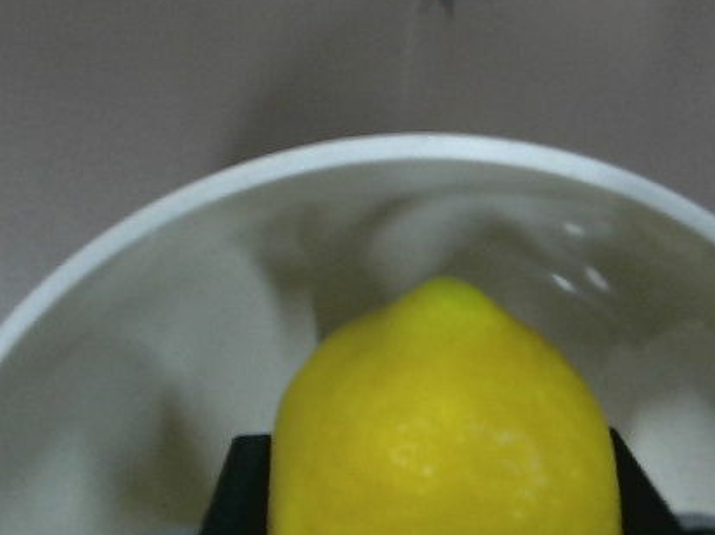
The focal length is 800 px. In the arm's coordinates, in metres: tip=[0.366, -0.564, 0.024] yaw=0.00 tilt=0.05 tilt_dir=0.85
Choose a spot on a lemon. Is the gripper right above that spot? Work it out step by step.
Lemon: at (442, 459)
Going straight down, the gripper lands at: (421, 471)
Gap right in the image ≈ 0.000 m
Gap up in the image ≈ 0.018 m
Image right, in the arm's axes = (cos(yaw), sin(yaw)) = (cos(0.00), sin(0.00)) = (1.000, 0.000)
Image up, in the arm's axes = (-sin(yaw), cos(yaw)) = (0.000, 1.000)
Move = gap right · image right + gap up · image up = 0.000 · (1.000, 0.000) + 0.018 · (0.000, 1.000) = (0.000, 0.018) m
Goal = tip + move = (0.366, -0.564) + (0.000, 0.018) = (0.366, -0.546) m
Length of the move = √(0.000² + 0.018²) = 0.018 m
Lined up (within 0.02 m)? 0.018 < 0.02, so yes
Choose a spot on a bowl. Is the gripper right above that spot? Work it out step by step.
Bowl: at (377, 156)
Going straight down, the gripper lands at: (421, 471)
Gap right in the image ≈ -0.008 m
Gap up in the image ≈ 0.063 m
Image right, in the arm's axes = (cos(yaw), sin(yaw)) = (cos(0.00), sin(0.00)) = (1.000, 0.000)
Image up, in the arm's axes = (-sin(yaw), cos(yaw)) = (0.000, 1.000)
Move = gap right · image right + gap up · image up = -0.008 · (1.000, 0.000) + 0.063 · (0.000, 1.000) = (-0.008, 0.063) m
Goal = tip + move = (0.366, -0.564) + (-0.008, 0.063) = (0.358, -0.501) m
Length of the move = √((-0.008)² + 0.063²) = 0.064 m
Lined up (within 0.02 m)? 0.064 ≥ 0.02, so no
